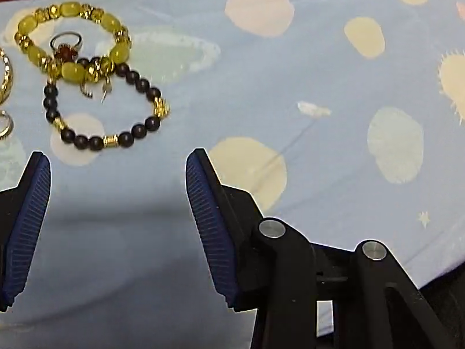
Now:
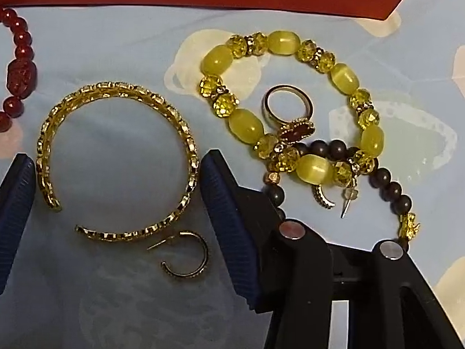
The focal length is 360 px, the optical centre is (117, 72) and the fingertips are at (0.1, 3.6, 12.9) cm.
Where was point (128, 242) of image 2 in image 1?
out of view
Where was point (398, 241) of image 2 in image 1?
[153, 118]
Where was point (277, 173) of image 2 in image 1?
[54, 79]
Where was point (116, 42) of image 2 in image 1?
out of view
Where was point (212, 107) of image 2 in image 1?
[22, 49]
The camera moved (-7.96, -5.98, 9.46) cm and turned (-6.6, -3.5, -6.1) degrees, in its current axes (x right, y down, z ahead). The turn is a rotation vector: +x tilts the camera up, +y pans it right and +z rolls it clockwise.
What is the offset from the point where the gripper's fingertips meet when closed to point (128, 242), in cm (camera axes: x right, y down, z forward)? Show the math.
Match in image 1: out of view, so can't triangulate
Estimated depth ≈ 11.2 cm
Right of the camera ≈ 0.4 cm
Down from the camera ≈ 5.7 cm
From the fingertips = (right, down, depth) - fingertips = (0.4, 5.7, 11.2) - (0.1, 3.6, 12.9) = (0.3, 2.1, -1.7) cm
Would the fingertips close on that exact spot? maybe
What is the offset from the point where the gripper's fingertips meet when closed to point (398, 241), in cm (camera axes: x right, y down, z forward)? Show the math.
Match in image 1: (153, 118)
Lens distortion: too large to triangulate
Estimated depth ≈ 9.6 cm
Right of the camera ≈ 11.0 cm
Down from the camera ≈ 6.6 cm
From the fingertips = (right, down, depth) - fingertips = (11.0, 6.6, 9.6) - (0.1, 3.6, 12.9) = (10.9, 3.0, -3.3) cm
Would the fingertips close on that exact spot? no
